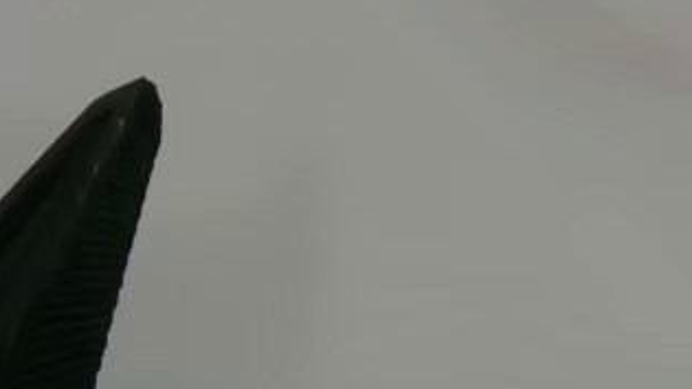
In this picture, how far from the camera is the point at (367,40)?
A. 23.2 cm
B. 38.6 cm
B
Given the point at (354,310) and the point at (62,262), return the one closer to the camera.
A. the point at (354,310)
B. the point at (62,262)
B
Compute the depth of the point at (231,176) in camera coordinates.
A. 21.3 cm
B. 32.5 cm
B
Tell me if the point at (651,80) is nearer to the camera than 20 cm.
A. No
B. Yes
A
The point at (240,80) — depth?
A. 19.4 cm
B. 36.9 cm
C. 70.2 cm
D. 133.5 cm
B
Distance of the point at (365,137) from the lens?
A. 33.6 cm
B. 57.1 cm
A
